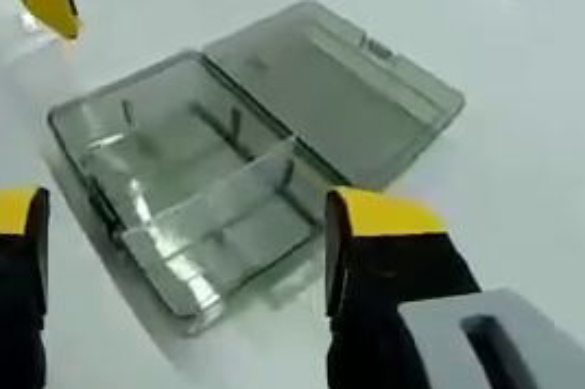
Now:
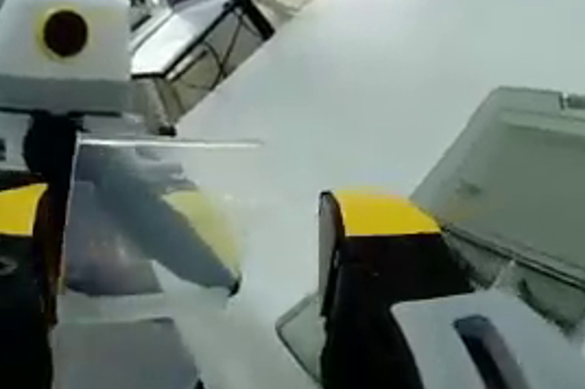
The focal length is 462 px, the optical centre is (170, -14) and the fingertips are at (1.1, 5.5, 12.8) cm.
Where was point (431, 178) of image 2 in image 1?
[228, 40]
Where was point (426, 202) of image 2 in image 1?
[220, 57]
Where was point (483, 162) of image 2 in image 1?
[276, 49]
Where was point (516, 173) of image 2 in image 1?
[302, 74]
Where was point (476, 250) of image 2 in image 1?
[253, 114]
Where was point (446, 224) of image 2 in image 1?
[238, 83]
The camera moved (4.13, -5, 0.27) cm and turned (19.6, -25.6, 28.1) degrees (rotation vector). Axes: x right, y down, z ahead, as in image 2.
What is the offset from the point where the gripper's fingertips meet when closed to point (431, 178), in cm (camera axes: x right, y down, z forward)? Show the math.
Same point in image 1: (228, 40)
Lens distortion: too large to triangulate
Depth by eye ≈ 26.1 cm
Right of the camera ≈ 17.9 cm
Down from the camera ≈ 13.1 cm
Offset = (right, down, depth) − fingertips = (17.9, 13.1, 26.1) − (1.1, 5.5, 12.8) = (16.8, 7.6, 13.3) cm
Between the fingers? no
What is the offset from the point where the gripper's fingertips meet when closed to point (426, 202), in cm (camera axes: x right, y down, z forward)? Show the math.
Same point in image 1: (220, 57)
Lens distortion: too large to triangulate
Depth by eye ≈ 25.0 cm
Right of the camera ≈ 17.1 cm
Down from the camera ≈ 14.4 cm
Offset = (right, down, depth) − fingertips = (17.1, 14.4, 25.0) − (1.1, 5.5, 12.8) = (16.0, 8.9, 12.2) cm
Between the fingers? no
